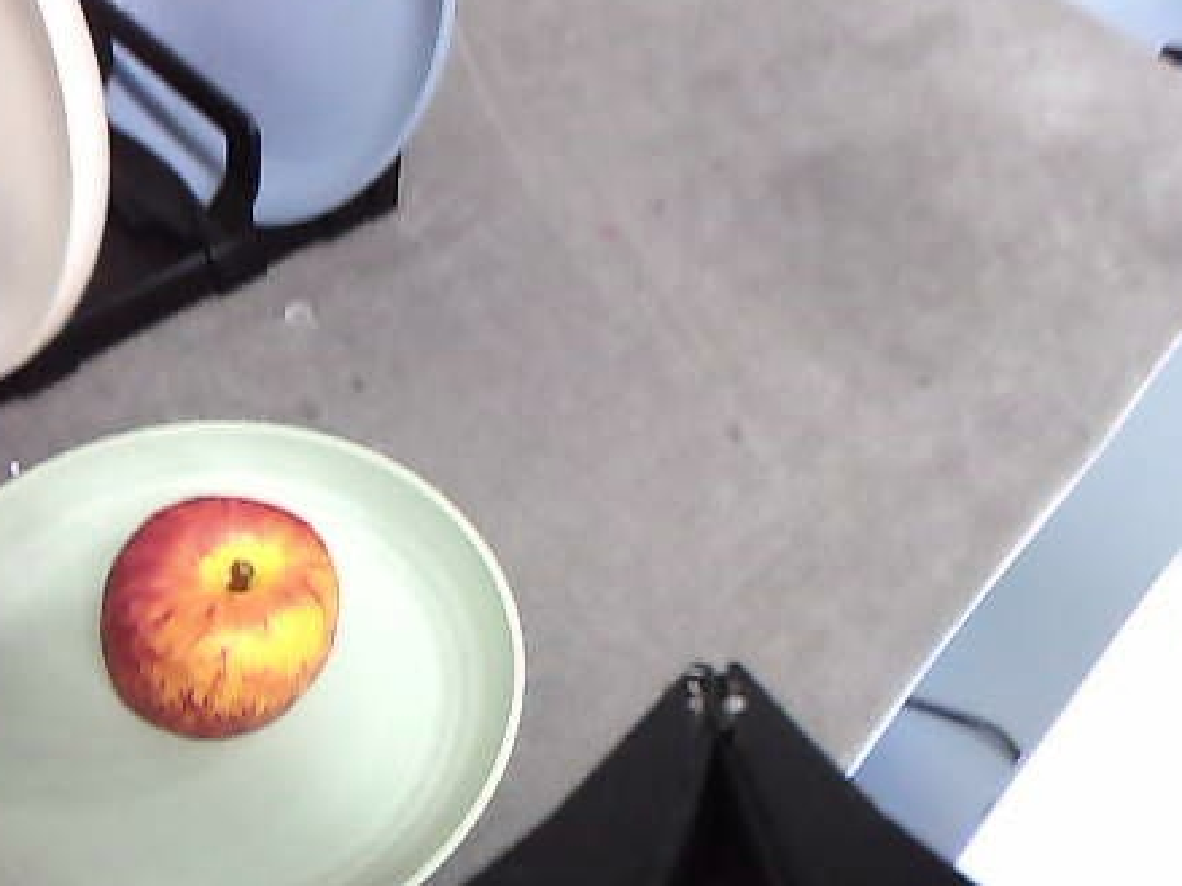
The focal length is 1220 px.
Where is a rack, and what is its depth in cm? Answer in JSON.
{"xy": [176, 249], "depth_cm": 50.8}
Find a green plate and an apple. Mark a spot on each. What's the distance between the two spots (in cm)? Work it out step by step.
Green plate: at (68, 828), depth ≈ 38.1 cm
Apple: at (219, 593), depth ≈ 37.2 cm
Gap across the image ≈ 8.9 cm
Depth gap = 38.1 − 37.2 = 0.9 cm
Total distance = √(gap across the image² + depth gap²) = √(8.9² + 0.9²) = 8.9 cm
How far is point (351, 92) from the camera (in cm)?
50.9
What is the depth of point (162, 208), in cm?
51.6
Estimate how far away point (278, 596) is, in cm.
37.9
